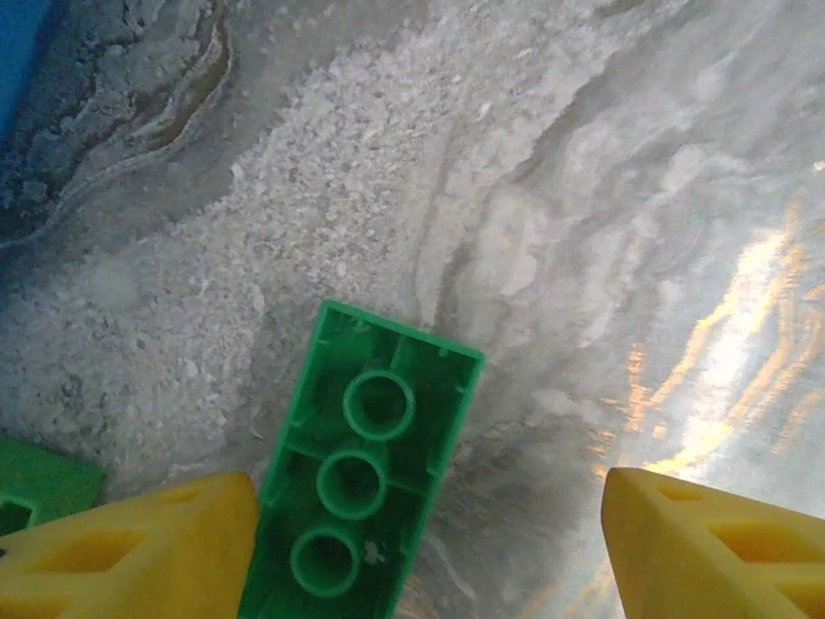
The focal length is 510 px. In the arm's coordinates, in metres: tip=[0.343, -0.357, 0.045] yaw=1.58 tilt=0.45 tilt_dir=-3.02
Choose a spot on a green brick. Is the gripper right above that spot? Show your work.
Green brick: pixel (361, 477)
Spot straight below the gripper: (427, 488)
Error right in the picture ~ -0.013 m
Error up in the picture ~ 0.001 m
Picture right, in the arm's axes = (cos(yaw), sin(yaw)) = (cos(1.58), sin(1.58)) = (-0.009, 1.000)
Picture up, in the arm's axes = (-sin(yaw), cos(yaw)) = (-1.000, -0.009)
Move = error right * picture right + error up * picture up = -0.013 * (-0.009, 1.000) + 0.001 * (-1.000, -0.009) = (-0.001, -0.013) m
New position = tip + move = (0.343, -0.357) + (-0.001, -0.013) = (0.342, -0.370) m
Distance to move = sqrt((-0.001)**2 + (-0.013)**2) = 0.013 m
Lined up (within 0.02 m)? 0.013 < 0.02, so yes
